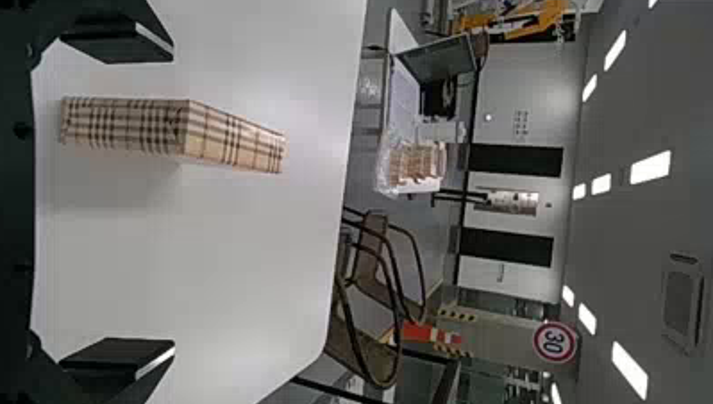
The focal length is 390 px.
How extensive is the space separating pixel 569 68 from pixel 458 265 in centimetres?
586.7

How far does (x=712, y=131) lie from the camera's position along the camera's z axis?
3.366m

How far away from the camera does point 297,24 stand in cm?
51.7

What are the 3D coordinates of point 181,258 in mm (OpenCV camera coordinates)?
(-164, 53, 365)

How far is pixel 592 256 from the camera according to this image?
23.033 ft

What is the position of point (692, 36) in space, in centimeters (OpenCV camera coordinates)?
(351.4, -173.2, 398.9)

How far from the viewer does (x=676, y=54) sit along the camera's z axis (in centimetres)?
431.9

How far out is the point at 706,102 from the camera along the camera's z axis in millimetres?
3518

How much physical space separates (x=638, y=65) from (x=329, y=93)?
6.712 metres

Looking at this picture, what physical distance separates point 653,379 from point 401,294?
379.8 cm

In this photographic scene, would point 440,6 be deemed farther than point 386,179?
Yes

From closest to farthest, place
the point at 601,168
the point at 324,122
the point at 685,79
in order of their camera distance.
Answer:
the point at 324,122 < the point at 685,79 < the point at 601,168

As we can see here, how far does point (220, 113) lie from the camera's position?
234 millimetres

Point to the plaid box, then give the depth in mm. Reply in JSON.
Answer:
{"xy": [136, 126], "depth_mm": 222}

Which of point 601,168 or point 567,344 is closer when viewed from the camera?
point 567,344

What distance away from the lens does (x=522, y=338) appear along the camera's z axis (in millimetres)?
7416

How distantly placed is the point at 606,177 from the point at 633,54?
2006mm

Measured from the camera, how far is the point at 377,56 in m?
1.233
